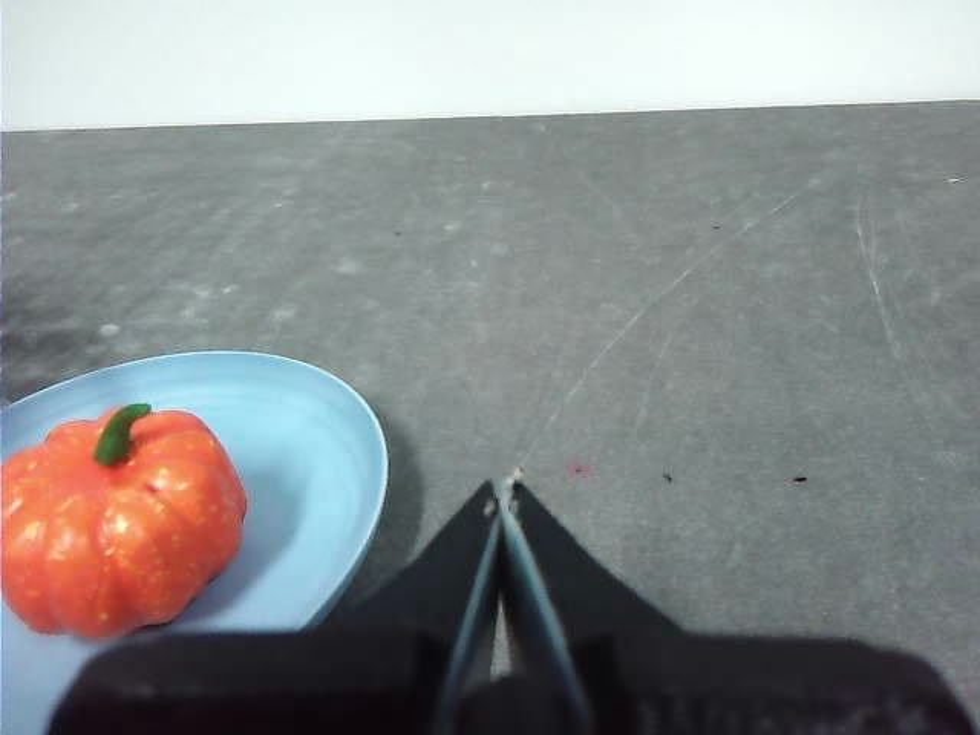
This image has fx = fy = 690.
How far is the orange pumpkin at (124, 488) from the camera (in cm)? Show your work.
Actual size ≈ 7.1 cm
Edge pixels: (124, 409), (124, 633)
Apparent size = 633 - 409 = 224 px
Depth = focal length × actual size / apparent size = 690 × 7.1 / 224 = 21.9 cm
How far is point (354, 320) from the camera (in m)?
0.41
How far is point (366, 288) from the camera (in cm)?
43.6
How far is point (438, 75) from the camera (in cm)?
71.9
